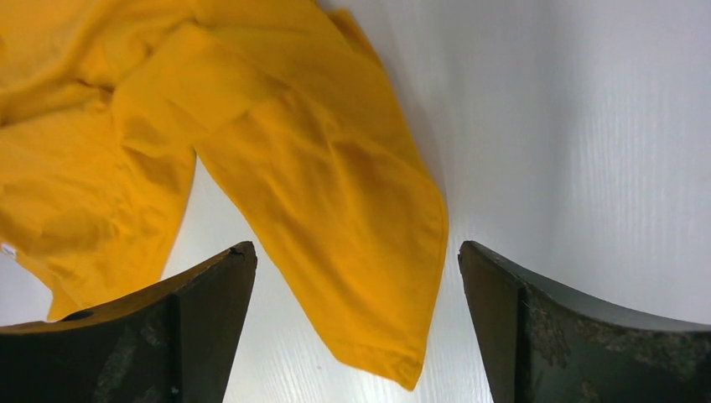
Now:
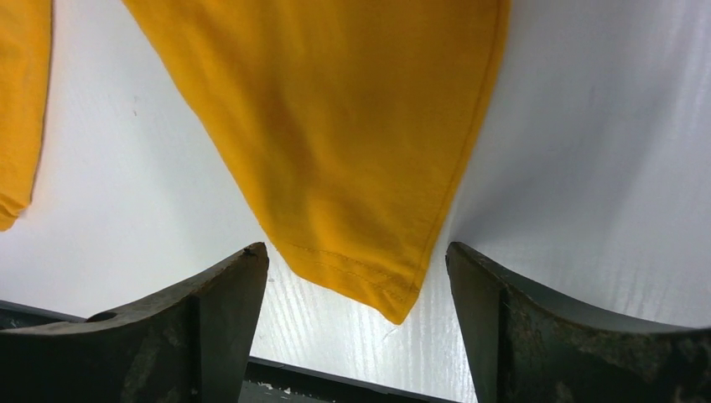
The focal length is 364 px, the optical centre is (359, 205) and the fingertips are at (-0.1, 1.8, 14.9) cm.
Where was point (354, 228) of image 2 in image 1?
[376, 329]
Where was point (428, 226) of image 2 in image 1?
[422, 324]
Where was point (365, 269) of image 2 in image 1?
[385, 354]
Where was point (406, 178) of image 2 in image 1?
[405, 296]
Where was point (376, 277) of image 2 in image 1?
[393, 359]
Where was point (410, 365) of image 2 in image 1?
out of view
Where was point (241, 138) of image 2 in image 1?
[308, 283]
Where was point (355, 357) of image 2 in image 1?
out of view
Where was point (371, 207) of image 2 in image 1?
[386, 315]
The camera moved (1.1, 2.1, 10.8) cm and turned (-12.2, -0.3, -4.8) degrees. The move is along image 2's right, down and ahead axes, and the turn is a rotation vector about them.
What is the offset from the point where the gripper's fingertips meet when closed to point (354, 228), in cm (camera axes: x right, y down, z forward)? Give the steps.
Same point in image 1: (376, 329)
Lens distortion: small
Corrected for the turn = (376, 329) rotated by (12.2, 0.3, 4.8) degrees = (370, 248)
Parallax in y = 248 - 228 = 20 px
Pixels from centre = 248 - 205 = 43 px
Depth = (focal length * move down - pixels from centre * move ahead) / parallax = (364 * 2.1 - 43 * 10.8) / 20 = (764.4 - 464.4) / 20 = 300 / 20 = 15.0 cm
Right of the camera = (x - centre x) * depth / focal length = (354 - 359) * 15.0 / 364 = -0.2 cm
Down from the camera = (y - centre y) * depth / focal length = (228 - 205) * 15.0 / 364 = 0.9 cm
From the fingertips = (right, down, depth) - fingertips = (-0.2, 0.9, 15.0) - (-0.1, 1.8, 14.9) = (-0.1, -0.9, 0.1) cm
Would the fingertips close on that exact spot? maybe
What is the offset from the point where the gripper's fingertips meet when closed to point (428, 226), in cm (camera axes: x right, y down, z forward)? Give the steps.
Same point in image 1: (422, 324)
Lens distortion: small
Corrected for the turn = (422, 324) rotated by (12.2, 0.3, 4.8) degrees = (414, 247)
Parallax in y = 247 - 226 = 21 px
Pixels from centre = 247 - 205 = 42 px
Depth = (focal length * move down - pixels from centre * move ahead) / parallax = (364 * 2.1 - 42 * 10.8) / 21 = (764.4 - 453.6) / 21 = 310.8 / 21 = 14.8 cm
Right of the camera = (x - centre x) * depth / focal length = (428 - 359) * 14.8 / 364 = 2.8 cm
Down from the camera = (y - centre y) * depth / focal length = (226 - 205) * 14.8 / 364 = 0.9 cm
From the fingertips = (right, down, depth) - fingertips = (2.8, 0.9, 14.8) - (-0.1, 1.8, 14.9) = (2.9, -0.9, -0.1) cm
Would the fingertips close on that exact spot? maybe
